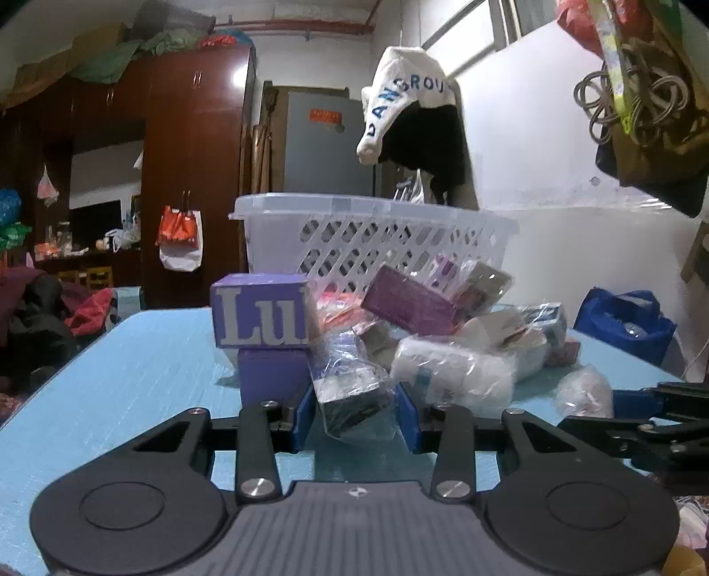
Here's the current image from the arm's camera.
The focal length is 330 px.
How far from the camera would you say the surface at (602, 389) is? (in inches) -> 5.8
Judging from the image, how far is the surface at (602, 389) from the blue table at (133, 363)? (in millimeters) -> 344
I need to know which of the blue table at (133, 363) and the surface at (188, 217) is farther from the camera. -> surface at (188, 217)
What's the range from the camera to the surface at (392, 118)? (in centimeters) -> 109.7
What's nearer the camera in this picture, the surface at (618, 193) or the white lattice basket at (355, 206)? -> white lattice basket at (355, 206)
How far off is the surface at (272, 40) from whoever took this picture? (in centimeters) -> 228.8
